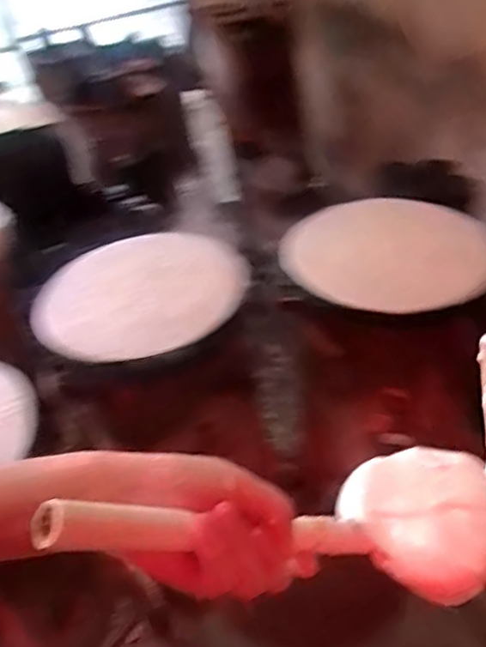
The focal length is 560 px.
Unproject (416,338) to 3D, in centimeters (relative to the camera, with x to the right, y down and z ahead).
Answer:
(30.5, 2.6, 98.8)

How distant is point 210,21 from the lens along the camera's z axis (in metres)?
2.08

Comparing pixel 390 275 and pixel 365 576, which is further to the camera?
pixel 365 576

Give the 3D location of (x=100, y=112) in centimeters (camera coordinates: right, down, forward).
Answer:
(-49.9, -73.6, 193.6)

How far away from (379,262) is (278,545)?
806 mm

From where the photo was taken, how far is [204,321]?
96.9 cm

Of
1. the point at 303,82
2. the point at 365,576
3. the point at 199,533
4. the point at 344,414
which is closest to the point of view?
the point at 199,533

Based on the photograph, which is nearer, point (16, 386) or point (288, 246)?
point (16, 386)

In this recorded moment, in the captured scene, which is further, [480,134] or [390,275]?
[480,134]

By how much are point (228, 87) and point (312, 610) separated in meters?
2.18

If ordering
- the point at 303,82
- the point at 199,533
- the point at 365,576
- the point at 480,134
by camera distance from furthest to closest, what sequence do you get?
1. the point at 303,82
2. the point at 480,134
3. the point at 365,576
4. the point at 199,533

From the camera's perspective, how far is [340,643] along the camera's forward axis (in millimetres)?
1308

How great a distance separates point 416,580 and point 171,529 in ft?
0.65

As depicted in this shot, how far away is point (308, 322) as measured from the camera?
1.01 m

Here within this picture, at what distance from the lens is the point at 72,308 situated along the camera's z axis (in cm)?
102.3

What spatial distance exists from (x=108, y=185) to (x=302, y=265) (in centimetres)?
140.4

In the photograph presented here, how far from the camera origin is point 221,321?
0.97 metres

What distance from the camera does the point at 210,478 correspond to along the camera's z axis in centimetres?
30.4

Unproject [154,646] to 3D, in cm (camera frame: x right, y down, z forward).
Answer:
(-21.1, 76.6, 136.0)

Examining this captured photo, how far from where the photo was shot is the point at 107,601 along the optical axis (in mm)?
1024

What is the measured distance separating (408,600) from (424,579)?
3.449 ft

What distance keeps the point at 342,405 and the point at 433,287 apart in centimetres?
30.3

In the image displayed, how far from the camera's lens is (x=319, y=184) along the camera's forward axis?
2247 millimetres
